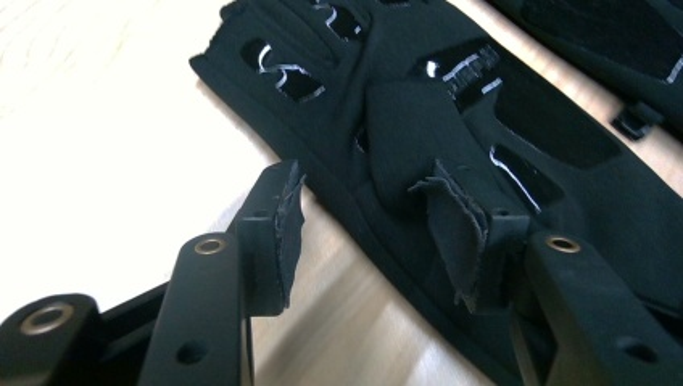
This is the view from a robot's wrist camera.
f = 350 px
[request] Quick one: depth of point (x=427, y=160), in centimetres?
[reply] 10.9 centimetres
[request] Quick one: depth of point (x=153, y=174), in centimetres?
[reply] 11.2 centimetres
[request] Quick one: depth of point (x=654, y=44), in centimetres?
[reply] 13.8 centimetres
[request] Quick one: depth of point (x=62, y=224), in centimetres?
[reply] 10.3 centimetres
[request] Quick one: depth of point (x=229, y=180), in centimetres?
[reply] 11.5 centimetres
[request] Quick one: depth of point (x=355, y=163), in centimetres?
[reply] 10.8 centimetres
